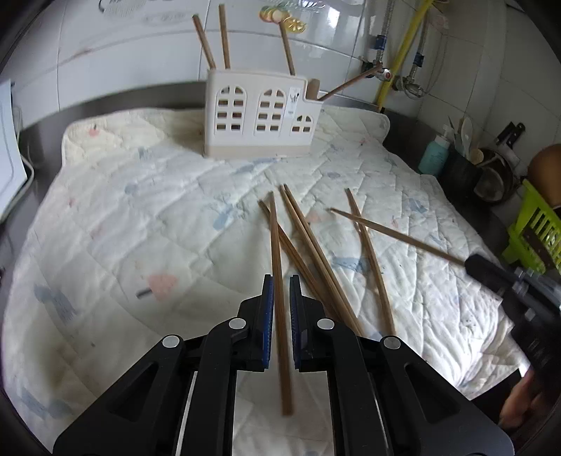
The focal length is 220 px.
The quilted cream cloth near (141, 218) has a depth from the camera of 0.200 m.
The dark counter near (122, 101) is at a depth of 0.268 m.
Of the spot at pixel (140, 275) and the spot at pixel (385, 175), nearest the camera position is the spot at pixel (140, 275).
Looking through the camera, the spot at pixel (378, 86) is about 0.446 m away.
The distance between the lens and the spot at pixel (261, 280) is 0.179 m.
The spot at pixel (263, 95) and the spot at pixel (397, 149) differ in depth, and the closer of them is the spot at pixel (263, 95).
